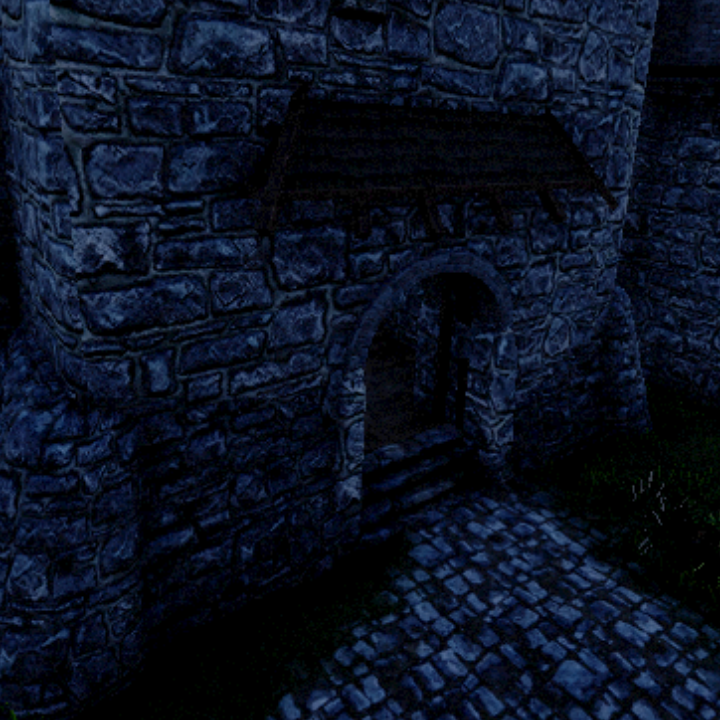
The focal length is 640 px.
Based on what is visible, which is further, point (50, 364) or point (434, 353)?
point (434, 353)

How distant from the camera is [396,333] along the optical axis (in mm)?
15956

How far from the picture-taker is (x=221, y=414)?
8.20m

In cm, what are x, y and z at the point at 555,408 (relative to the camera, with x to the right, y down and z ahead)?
(385, 93, 1219)

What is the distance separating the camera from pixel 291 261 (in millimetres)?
8014

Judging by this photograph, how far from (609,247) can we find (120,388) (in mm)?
8955

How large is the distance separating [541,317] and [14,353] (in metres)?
8.13

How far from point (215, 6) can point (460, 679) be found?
311 inches

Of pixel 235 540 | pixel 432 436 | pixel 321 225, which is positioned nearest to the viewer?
pixel 321 225

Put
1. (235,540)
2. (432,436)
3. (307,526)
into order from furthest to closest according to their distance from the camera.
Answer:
(432,436) > (307,526) > (235,540)

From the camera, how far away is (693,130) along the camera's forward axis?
14.3 m

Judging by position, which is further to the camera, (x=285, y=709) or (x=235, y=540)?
(x=235, y=540)

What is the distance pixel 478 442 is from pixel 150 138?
768cm

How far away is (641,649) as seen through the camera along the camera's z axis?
790cm

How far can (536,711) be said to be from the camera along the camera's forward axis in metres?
7.31

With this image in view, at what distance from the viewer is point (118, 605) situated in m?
7.56

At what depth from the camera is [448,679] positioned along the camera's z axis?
25.3ft

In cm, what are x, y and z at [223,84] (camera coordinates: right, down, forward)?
(-144, -297, 680)

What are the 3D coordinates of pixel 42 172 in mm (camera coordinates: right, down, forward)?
(-3191, -1944, 6766)

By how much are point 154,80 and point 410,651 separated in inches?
277

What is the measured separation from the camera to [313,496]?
927 cm

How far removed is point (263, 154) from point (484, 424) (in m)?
6.41
